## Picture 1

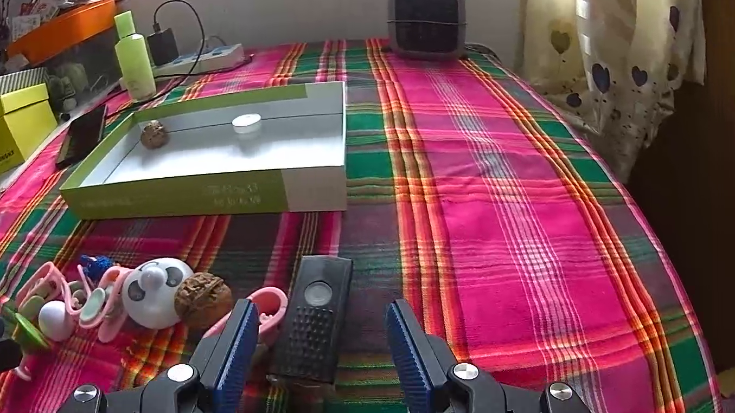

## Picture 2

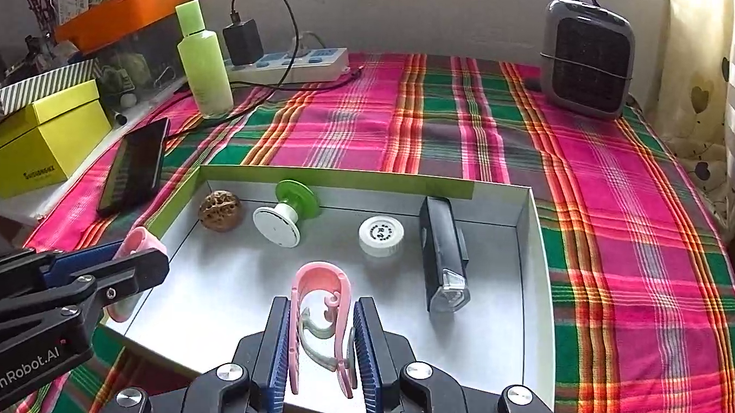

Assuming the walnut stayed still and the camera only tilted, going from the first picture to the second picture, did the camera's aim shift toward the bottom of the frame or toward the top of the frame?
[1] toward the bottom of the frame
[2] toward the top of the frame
[1]
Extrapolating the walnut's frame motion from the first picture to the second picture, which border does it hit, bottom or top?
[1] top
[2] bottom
[1]
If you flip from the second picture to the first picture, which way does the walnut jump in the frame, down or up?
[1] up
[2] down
[2]
